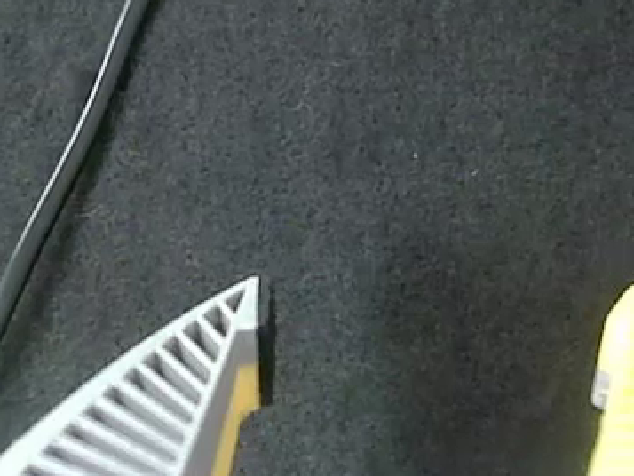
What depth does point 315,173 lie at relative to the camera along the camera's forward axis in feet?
0.532

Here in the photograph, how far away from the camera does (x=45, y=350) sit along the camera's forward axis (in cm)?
17.4

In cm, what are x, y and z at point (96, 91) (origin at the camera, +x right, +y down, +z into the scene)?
(-4.9, -3.3, 17.7)

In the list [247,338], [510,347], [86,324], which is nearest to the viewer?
[247,338]

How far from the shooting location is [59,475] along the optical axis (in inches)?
3.56

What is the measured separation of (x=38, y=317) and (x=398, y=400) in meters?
0.080

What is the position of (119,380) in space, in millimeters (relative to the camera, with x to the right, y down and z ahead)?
(-25, 18, 105)

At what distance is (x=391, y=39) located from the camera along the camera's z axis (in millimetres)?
161

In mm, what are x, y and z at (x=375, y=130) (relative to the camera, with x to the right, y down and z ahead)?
(12, -21, 160)

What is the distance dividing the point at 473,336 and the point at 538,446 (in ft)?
0.070

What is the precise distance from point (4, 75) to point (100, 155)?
0.113ft

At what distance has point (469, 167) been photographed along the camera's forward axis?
153 millimetres

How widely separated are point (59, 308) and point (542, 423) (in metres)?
0.101

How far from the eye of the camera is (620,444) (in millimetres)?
101

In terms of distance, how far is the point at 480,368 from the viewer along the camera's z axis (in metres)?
0.148

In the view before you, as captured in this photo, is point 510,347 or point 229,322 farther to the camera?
point 510,347

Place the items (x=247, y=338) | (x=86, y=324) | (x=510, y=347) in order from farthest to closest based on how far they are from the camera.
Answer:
(x=86, y=324)
(x=510, y=347)
(x=247, y=338)

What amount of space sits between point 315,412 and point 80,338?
0.054 metres

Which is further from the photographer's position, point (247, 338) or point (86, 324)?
point (86, 324)

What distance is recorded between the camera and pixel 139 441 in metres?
0.097

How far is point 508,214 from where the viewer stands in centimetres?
15.0

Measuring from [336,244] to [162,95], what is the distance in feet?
0.171

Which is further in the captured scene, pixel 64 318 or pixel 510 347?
pixel 64 318
